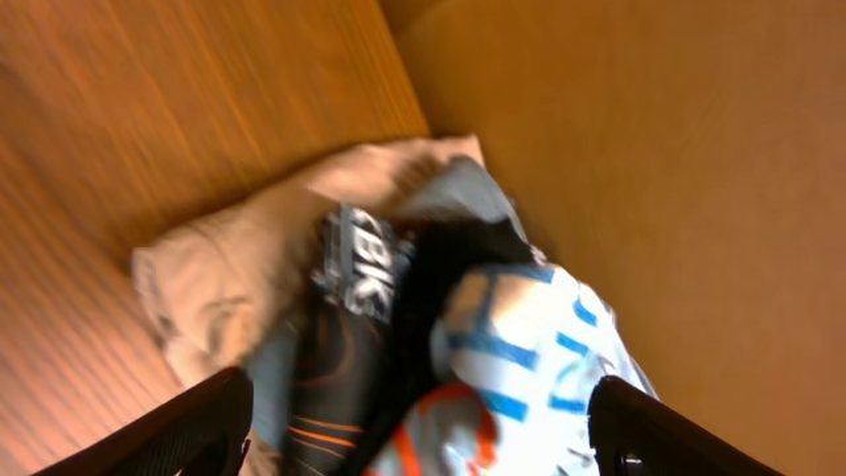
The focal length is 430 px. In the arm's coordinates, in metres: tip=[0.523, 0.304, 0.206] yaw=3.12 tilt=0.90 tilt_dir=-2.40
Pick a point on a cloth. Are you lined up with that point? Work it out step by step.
Cloth: pixel (526, 344)
Spot straight below the gripper: (206, 333)
Error right in the picture ≈ 0.094 m
Error up in the picture ≈ -0.001 m
Picture right, in the arm's axes = (cos(yaw), sin(yaw)) = (cos(3.12), sin(3.12)) = (-1.000, 0.022)
Picture up, in the arm's axes = (-sin(yaw), cos(yaw)) = (-0.022, -1.000)
Move = error right × picture right + error up × picture up = 0.094 × (-1.000, 0.022) + (-0.001) × (-0.022, -1.000) = (-0.094, 0.003) m
Target = tip + move = (0.523, 0.304) + (-0.094, 0.003) = (0.429, 0.307) m
Distance to move = √((-0.094)² + 0.003²) = 0.094 m
Lined up (within 0.02 m)? 0.094 ≥ 0.02, so no
